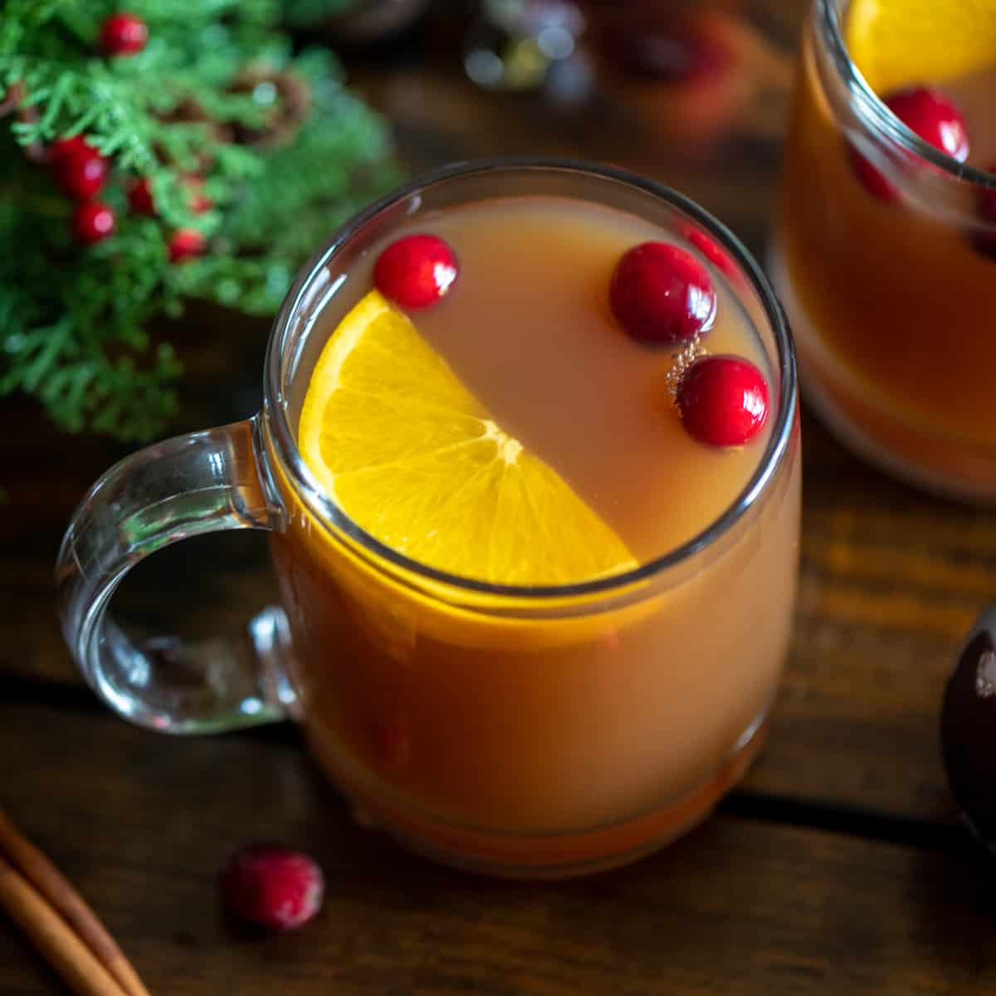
From the image, the width of the rim of glass at [529, 591] is estimated at 83 millimetres.
The true width of the cranberry at [925, 125] is 17 millimetres.
To grasp the glass mug handle at [145, 527], the gripper must open about 36 millimetres.
